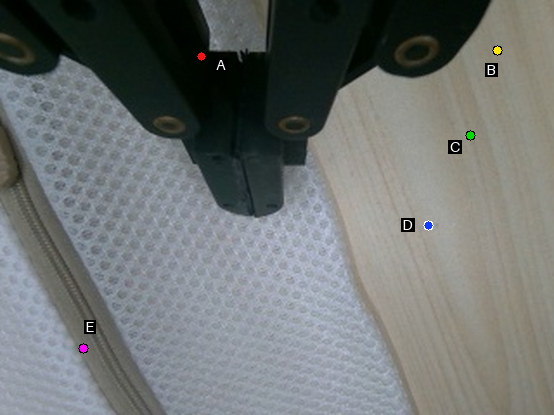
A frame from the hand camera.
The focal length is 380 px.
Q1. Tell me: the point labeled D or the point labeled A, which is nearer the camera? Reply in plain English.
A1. The point labeled A is closer to the camera.

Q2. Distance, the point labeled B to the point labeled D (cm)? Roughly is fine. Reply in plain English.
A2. Somewhere around 6 centimeters.

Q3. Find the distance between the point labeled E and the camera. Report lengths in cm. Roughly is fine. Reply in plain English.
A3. I'd estimate 12 centimeters.

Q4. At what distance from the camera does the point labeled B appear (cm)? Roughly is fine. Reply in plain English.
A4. 11 centimeters or so.

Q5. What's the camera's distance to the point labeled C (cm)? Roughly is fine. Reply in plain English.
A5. The depth is 12 centimeters.

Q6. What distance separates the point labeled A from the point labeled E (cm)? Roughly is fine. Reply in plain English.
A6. ~10 centimeters

